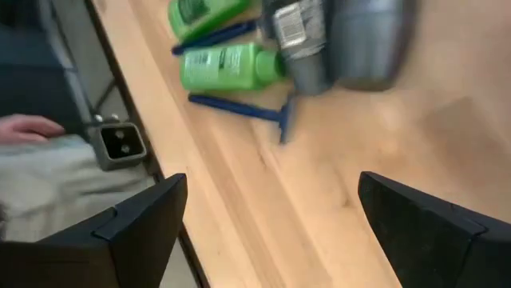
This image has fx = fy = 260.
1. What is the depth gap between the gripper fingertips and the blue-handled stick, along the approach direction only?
about 114 millimetres
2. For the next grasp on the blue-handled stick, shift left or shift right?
left
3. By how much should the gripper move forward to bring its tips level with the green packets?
about 120 millimetres
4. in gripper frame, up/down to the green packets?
up 41 millimetres
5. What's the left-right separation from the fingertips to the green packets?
left 32 millimetres
